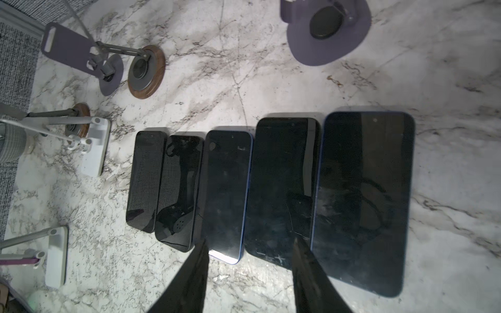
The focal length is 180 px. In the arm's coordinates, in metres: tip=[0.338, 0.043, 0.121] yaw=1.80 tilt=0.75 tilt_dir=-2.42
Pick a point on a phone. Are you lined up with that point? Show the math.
Phone: at (359, 240)
Spot straight below the gripper: (280, 217)
Gap right in the picture ~ 0.069 m
Gap up in the picture ~ -0.014 m
Picture right, in the arm's axes = (cos(yaw), sin(yaw)) = (cos(1.80), sin(1.80)) = (-0.227, 0.974)
Picture up, in the arm's axes = (-sin(yaw), cos(yaw)) = (-0.974, -0.227)
Move = gap right * picture right + gap up * picture up = 0.069 * (-0.227, 0.974) + (-0.014) * (-0.974, -0.227) = (-0.002, 0.070) m
Target = tip + move = (0.338, 0.043) + (-0.002, 0.070) = (0.336, 0.113) m
Distance to move = sqrt((-0.002)**2 + 0.070**2) = 0.070 m
Lined up (within 0.02 m)? 0.070 >= 0.02, so no
